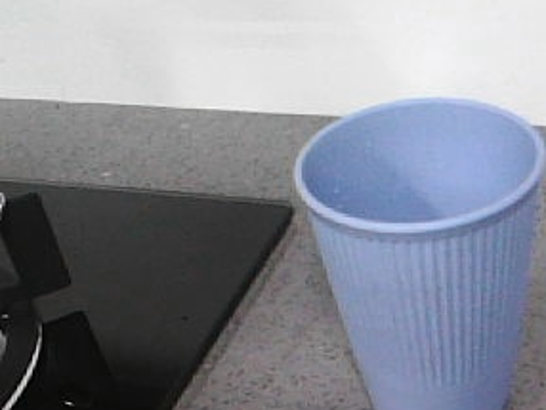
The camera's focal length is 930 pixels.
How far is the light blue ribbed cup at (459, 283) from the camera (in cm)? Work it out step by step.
Real span ≈ 11.8 cm
Edges: (398, 102), (502, 407)
Span in pixels = √((502 − 398)² + (407 − 102)²) = 322 px
Depth = focal length × real span / span in pixels = 930 × 11.8 / 322 = 34.1 cm
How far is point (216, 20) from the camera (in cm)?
53.7
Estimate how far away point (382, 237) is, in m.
0.271
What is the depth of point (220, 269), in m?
0.436
